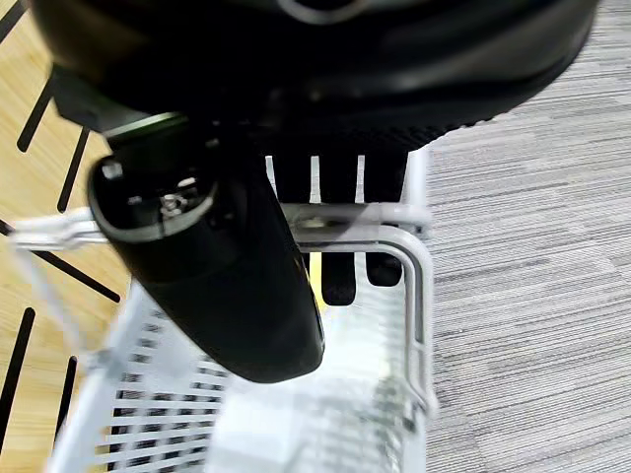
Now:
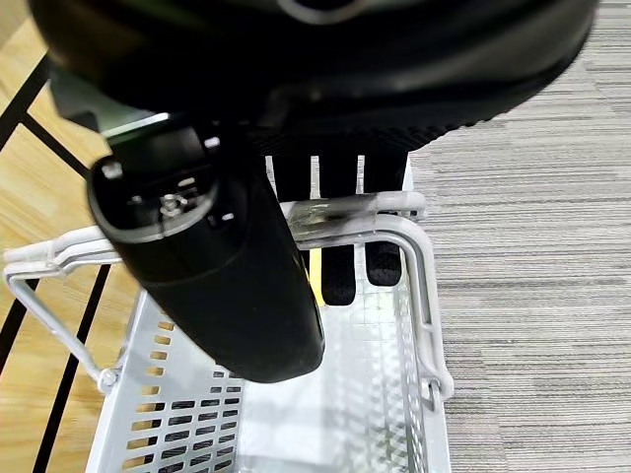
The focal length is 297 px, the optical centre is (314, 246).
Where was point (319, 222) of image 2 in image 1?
moved
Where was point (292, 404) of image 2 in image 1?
[256, 436]
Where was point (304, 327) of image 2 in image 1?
on the gripper
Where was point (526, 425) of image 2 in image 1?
[490, 409]
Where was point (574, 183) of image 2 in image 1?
[491, 181]
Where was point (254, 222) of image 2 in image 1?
on the gripper
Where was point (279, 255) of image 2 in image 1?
on the gripper
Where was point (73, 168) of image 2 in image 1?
out of view
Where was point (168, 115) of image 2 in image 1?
on the gripper
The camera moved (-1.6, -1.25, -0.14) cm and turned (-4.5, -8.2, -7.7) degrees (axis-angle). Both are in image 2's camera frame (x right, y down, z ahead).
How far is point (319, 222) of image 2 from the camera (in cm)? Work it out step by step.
Same point in image 1: it moved, so can't triangulate
Depth by eye ≈ 10.2 cm
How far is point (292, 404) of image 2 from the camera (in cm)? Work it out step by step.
Same point in image 1: (256, 436)
Lens distortion: small
With the camera's turn undone = (256, 436) rotated by (4.5, 8.2, 7.7) degrees = (279, 395)
Shift in x = 279 - 292 = -13 px
Pixels from centre = 279 - 314 = -35 px
Depth = (focal length × move right - pixels from centre × move ahead) / shift = (297 × (-1.6) - (-35) × (-0.14)) / (-13) = (-475.2 - 4.9) / (-13) = -480.1 / (-13) = 36.9 cm
